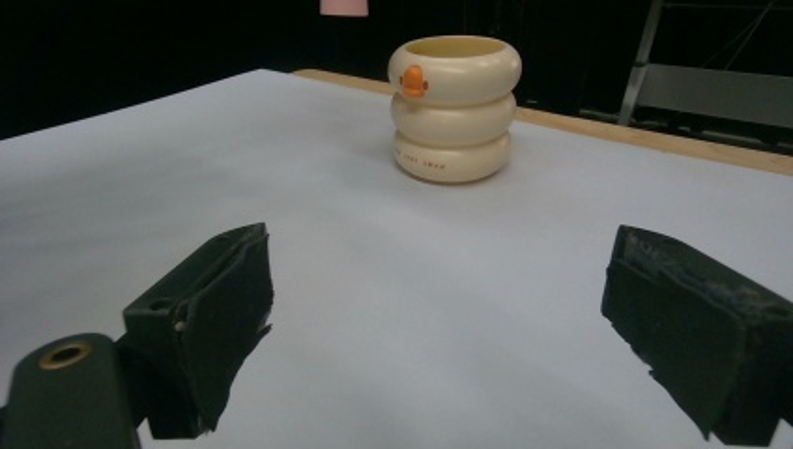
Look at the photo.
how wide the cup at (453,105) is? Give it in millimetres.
About 94 millimetres.
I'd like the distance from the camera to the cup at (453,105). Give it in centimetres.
29.4 centimetres.
